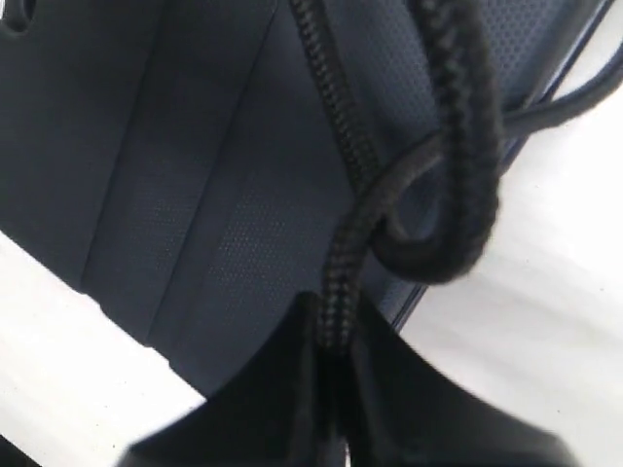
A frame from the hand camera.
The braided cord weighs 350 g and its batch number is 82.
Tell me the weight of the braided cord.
350 g
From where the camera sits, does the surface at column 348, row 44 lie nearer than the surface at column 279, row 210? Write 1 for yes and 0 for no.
1
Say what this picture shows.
A close-up of a dark braided cord looping over a dark, textured, ridged item on a pale surface.
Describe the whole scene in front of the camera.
A dark, textured item with straight ridges or seams lies at an angle on a pale surface. A thick, dark braided cord loops across it and runs off the edge of the view. At the bottom, blurry dark shapes that look like the gripper's jaws are close to the camera.
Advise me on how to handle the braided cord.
Grip it gently and avoid snagging the loop.
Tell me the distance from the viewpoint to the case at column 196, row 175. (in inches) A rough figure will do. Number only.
7
